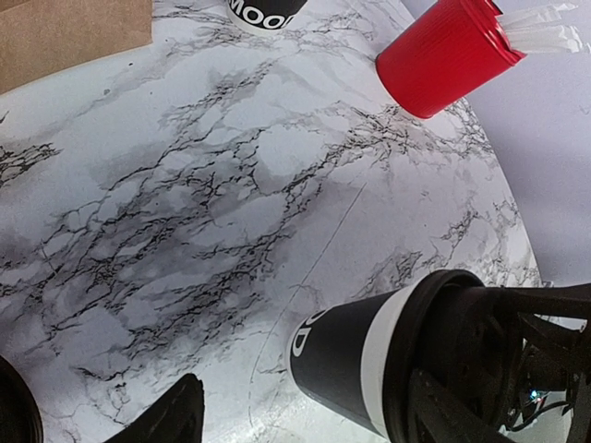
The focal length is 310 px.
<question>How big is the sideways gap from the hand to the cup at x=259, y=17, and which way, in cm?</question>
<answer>Left: 3.8 cm.</answer>
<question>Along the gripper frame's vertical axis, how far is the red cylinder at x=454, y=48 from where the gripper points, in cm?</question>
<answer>Up: 14.5 cm.</answer>
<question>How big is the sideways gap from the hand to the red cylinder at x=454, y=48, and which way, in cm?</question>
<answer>Right: 15.2 cm.</answer>
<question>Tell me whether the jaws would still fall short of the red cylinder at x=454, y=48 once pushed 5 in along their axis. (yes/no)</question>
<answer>Yes.</answer>
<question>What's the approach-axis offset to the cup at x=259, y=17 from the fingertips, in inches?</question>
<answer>9.0 in.</answer>
